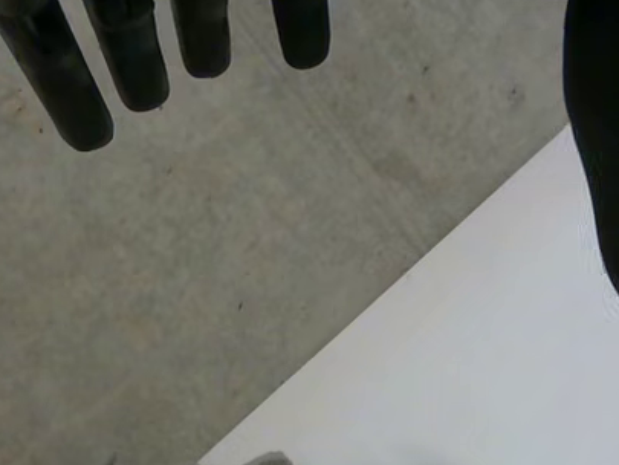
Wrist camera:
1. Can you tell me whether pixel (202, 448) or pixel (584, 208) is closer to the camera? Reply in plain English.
Of the two, pixel (202, 448) and pixel (584, 208), the one nearest the camera is pixel (584, 208).
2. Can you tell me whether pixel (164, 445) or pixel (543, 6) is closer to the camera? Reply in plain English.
Of the two, pixel (164, 445) and pixel (543, 6), the one nearest the camera is pixel (164, 445).
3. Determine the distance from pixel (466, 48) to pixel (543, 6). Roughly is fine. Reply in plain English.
Between pixel (466, 48) and pixel (543, 6), the distance is 5 in.
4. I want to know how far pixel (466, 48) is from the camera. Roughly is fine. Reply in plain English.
Pixel (466, 48) sits 29 in from the camera.
